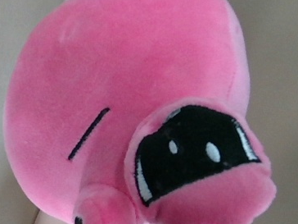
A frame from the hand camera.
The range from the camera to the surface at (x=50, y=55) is 0.185m.
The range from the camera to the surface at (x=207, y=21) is 0.183m.
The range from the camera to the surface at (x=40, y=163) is 0.181m.
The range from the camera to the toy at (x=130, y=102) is 0.167m.
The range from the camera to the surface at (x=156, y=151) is 0.140m.
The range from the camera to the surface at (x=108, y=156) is 0.163m.
